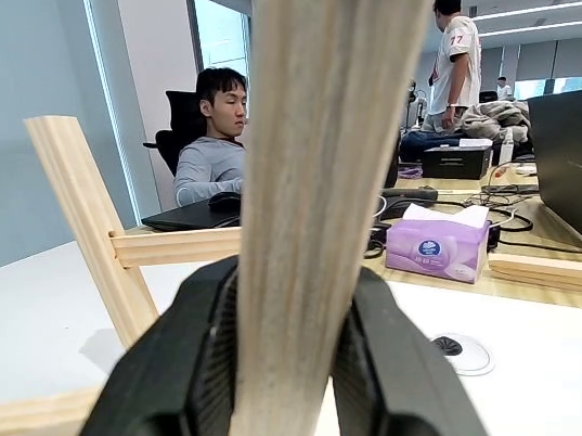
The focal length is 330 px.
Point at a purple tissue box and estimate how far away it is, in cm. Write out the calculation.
Pixel: (438, 248)
Edge pixels: (435, 275), (437, 221)
Apparent size = sqrt((437 - 435)^2 + (275 - 221)^2) = 54 px
Physical size ≈ 6.9 cm
Distance from the camera = focal length * physical size / apparent size = 330 * 6.9 / 54 = 42.2 cm
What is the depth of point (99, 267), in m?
0.186
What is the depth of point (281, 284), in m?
0.066
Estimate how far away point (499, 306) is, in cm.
31.6
